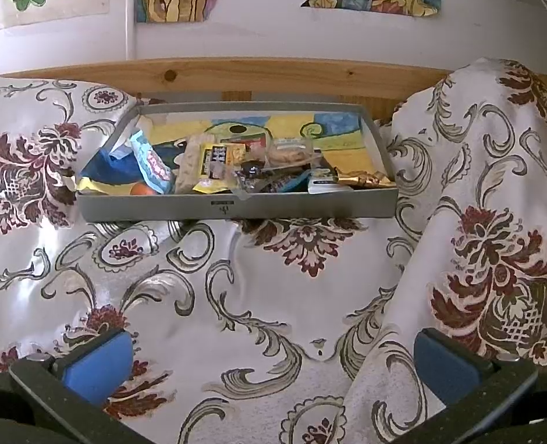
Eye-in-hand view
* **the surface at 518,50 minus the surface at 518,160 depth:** 27 cm.
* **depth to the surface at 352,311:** 39 cm.
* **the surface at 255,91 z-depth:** 67 cm.
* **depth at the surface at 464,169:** 41 cm.
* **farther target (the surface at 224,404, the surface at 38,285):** The surface at 38,285.
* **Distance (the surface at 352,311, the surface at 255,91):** 41 cm.
